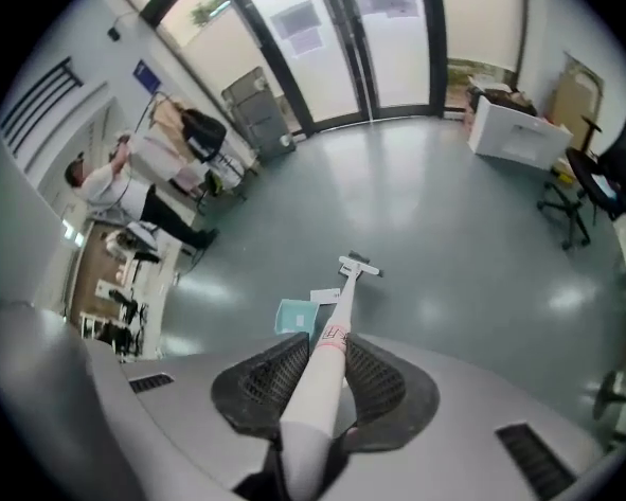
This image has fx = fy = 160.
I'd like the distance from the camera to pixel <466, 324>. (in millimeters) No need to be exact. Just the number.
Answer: 622
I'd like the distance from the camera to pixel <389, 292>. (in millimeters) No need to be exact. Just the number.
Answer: 884
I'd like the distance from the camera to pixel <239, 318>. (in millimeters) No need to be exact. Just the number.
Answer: 1243
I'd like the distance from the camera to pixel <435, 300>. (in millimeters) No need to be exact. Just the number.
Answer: 753
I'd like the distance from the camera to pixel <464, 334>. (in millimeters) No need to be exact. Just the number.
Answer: 608
